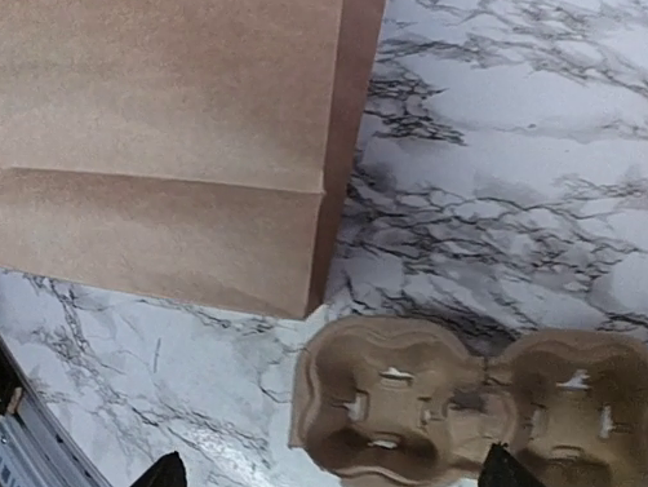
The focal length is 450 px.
**How much distance separates the camera from the two-well pulp cup carrier near 482,419?**
approximately 21.0 centimeters

**Tell me: the spot at pixel 58,429 or the spot at pixel 581,435, which is nearer the camera?**
the spot at pixel 581,435

**Is it the case that the spot at pixel 195,366 is closer to the camera than the spot at pixel 580,368?**
no

**Compare the depth of the spot at pixel 408,326 and the spot at pixel 478,265; which is closer to the camera?**
the spot at pixel 408,326

**Camera distance of the spot at pixel 377,194?**
approximately 32.9 centimeters

